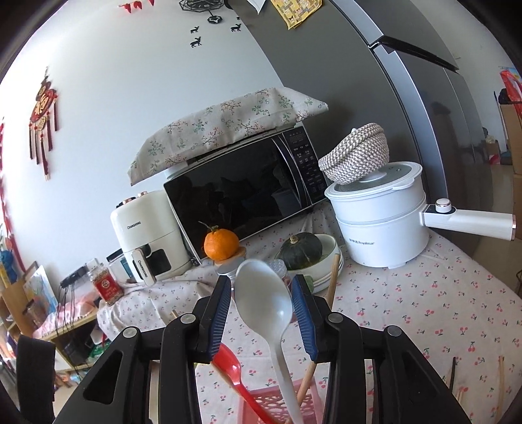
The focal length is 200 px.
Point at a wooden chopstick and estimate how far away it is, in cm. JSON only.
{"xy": [305, 385], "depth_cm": 13.5}
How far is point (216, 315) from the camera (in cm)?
8.9
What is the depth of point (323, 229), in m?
0.657
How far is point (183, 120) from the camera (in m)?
0.459
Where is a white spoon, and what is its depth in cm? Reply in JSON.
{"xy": [263, 302], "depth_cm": 12.5}
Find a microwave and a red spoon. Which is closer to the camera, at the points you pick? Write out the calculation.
Microwave: at (243, 187), depth ≈ 54.3 cm
Red spoon: at (225, 361), depth ≈ 15.1 cm
Comparison: 15.1 < 54.3
Closer: red spoon
